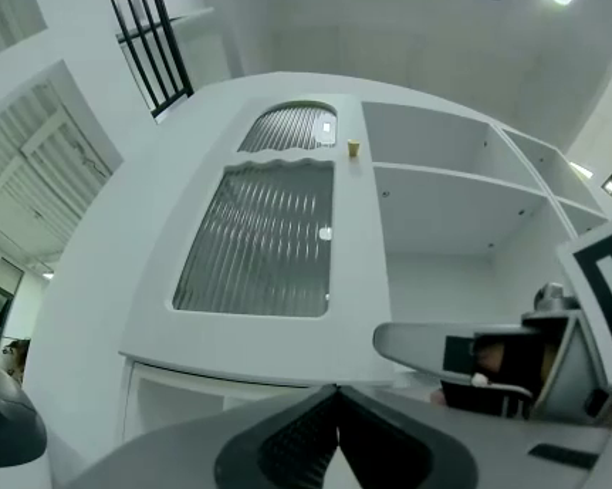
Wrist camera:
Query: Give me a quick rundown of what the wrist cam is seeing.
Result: The camera is looking up at a white cabinet with a ribbed glass panel door and a small gold knob, with open shelving to its right. Gripper jaws show at the bottom, and another gripper-like device is at the lower right. The room around it is mostly white, with a black railing at the upper left.
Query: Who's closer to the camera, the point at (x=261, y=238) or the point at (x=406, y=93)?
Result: The point at (x=261, y=238)
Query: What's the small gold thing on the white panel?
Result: It's a knob for pulling the cabinet door.
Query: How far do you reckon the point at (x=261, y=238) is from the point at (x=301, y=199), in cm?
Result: 7.8cm
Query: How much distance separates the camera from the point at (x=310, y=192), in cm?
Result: 30.2cm
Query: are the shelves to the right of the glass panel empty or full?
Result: They look empty.
